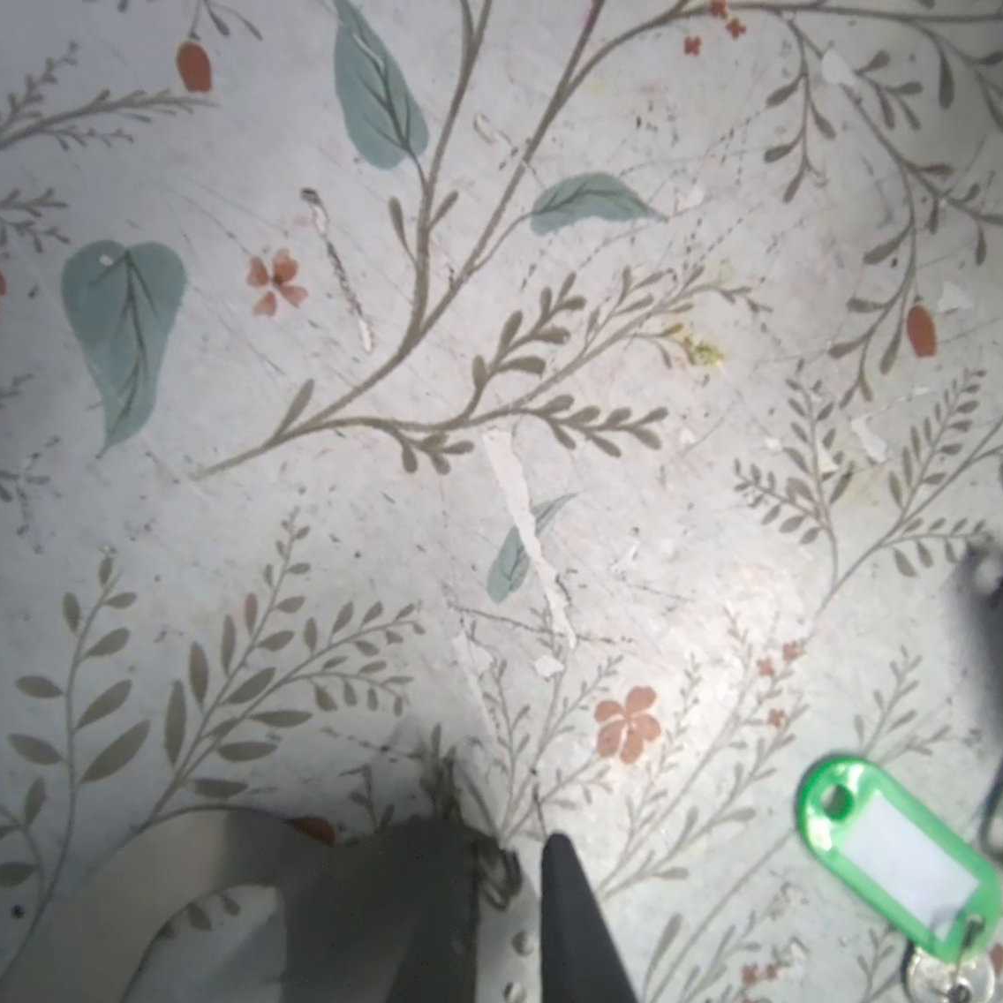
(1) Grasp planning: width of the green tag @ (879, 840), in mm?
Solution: 22 millimetres
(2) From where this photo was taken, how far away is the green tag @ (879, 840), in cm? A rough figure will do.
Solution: 12 centimetres
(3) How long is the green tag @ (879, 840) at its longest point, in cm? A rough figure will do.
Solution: 5 centimetres
